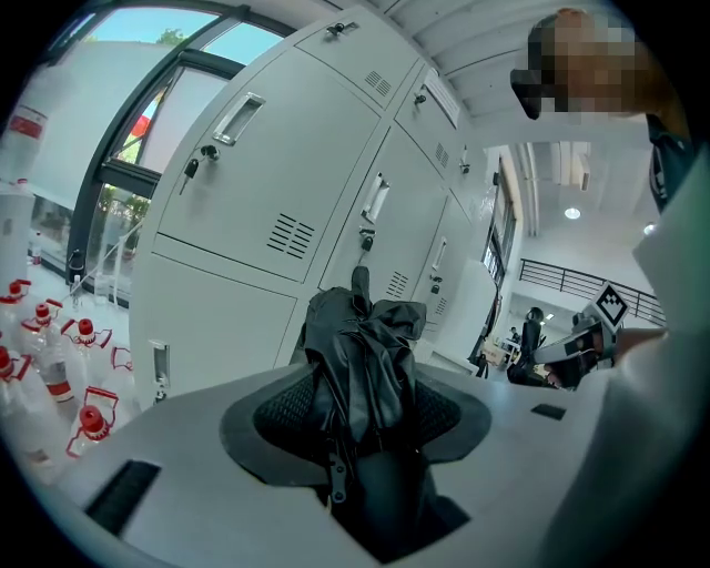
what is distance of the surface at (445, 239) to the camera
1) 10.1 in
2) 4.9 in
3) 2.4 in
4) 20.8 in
4) 20.8 in
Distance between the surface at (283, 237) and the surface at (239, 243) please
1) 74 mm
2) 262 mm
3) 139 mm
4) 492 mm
1) 74 mm
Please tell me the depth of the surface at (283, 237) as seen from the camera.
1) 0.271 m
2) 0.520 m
1) 0.271 m
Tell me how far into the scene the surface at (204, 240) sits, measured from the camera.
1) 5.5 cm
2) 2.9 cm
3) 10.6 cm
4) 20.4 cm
4) 20.4 cm
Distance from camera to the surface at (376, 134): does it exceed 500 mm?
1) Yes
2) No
2) No
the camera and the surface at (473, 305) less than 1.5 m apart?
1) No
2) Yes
2) Yes
